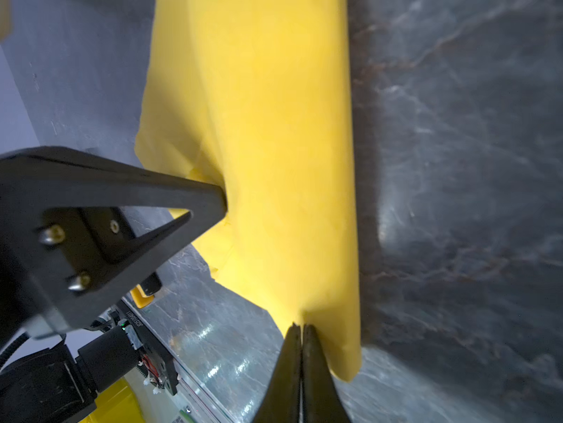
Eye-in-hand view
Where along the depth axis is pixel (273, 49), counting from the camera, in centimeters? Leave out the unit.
6.4

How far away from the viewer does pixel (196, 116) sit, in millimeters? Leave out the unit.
114

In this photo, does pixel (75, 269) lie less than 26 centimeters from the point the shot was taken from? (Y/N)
Y

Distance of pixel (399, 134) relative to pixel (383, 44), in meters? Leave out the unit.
0.022

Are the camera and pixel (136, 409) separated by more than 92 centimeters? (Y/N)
N

